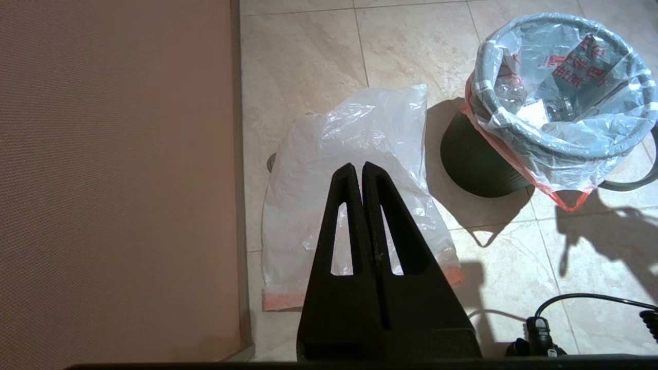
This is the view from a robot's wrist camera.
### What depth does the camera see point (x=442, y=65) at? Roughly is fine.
84 cm or so.

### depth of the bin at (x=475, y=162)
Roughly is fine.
Its depth is about 64 cm.

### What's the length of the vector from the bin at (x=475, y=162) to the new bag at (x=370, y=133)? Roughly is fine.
Straight line: 25 cm.

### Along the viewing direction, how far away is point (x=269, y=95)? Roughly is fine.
Looks like 78 cm.

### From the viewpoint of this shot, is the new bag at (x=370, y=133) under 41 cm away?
No.

